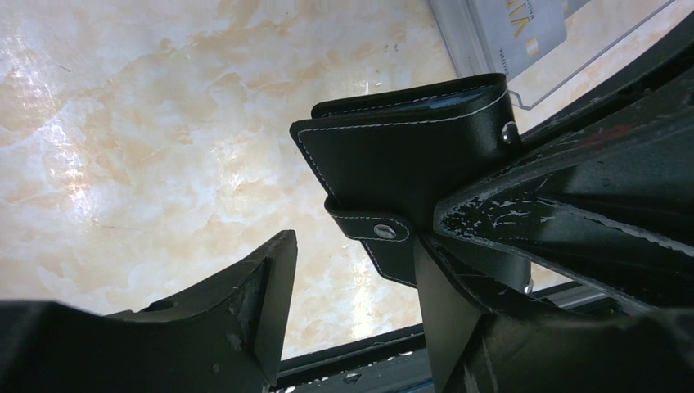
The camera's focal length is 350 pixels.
Straight-line range from the fingertips to the card holder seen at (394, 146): 51 mm.
Moving straight along its axis, the tool tip reaches the level of the grey card printed VIP seen at (521, 24) after 139 mm.
In this image, the grey card printed VIP seen at (521, 24) sits on the gripper's right.
